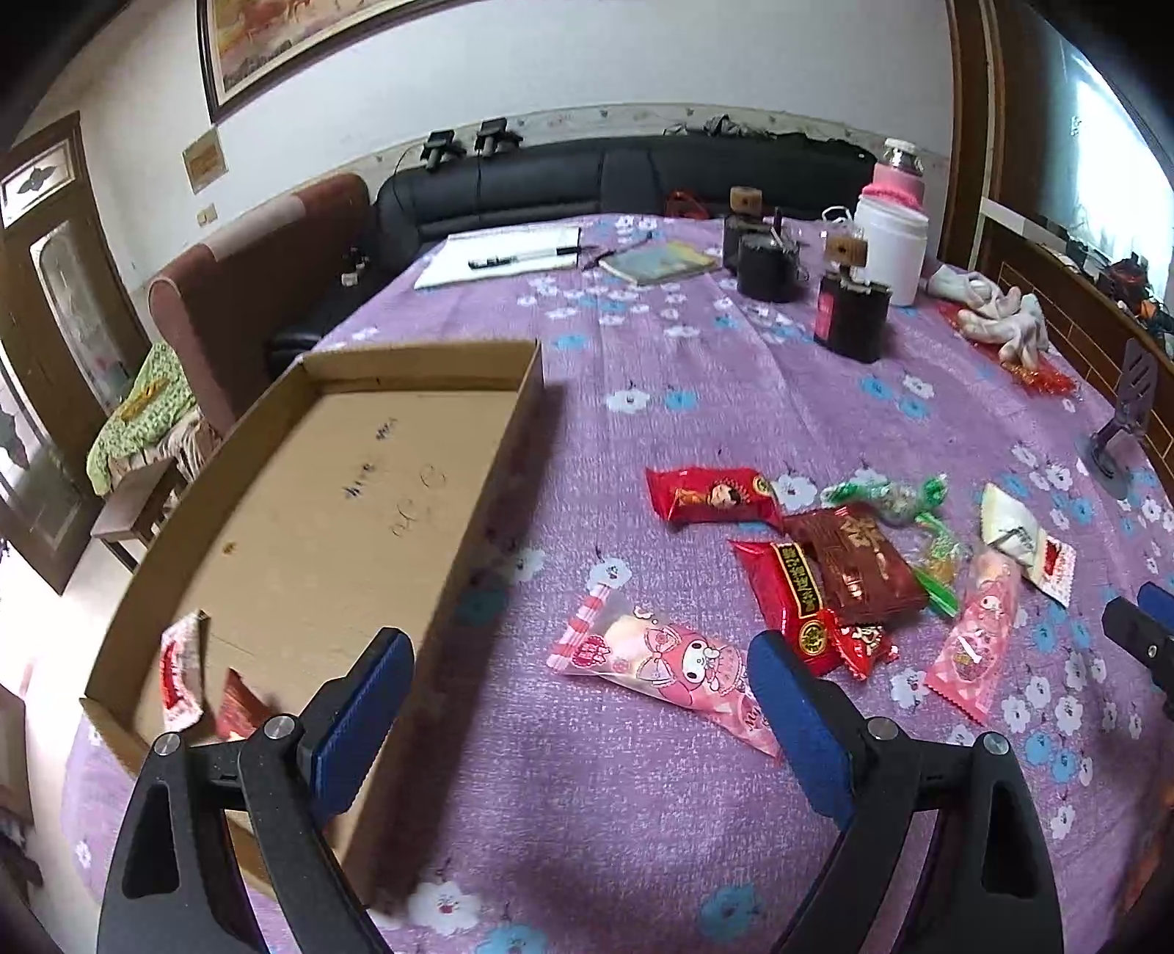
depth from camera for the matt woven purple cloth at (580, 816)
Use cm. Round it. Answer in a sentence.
The distance between the lens and the matt woven purple cloth at (580, 816) is 13 centimetres.

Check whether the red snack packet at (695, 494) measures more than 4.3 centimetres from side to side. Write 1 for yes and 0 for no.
0

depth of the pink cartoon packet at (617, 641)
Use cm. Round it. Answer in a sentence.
Looking through the camera, the pink cartoon packet at (617, 641) is about 15 centimetres away.

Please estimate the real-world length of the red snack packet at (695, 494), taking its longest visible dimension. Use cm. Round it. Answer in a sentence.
Along its longest axis, the red snack packet at (695, 494) measures 6 centimetres.

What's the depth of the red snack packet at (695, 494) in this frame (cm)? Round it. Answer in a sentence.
The photo places the red snack packet at (695, 494) at a depth of 20 centimetres.

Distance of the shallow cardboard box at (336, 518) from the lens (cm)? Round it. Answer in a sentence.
The camera sees the shallow cardboard box at (336, 518) at a depth of 22 centimetres.

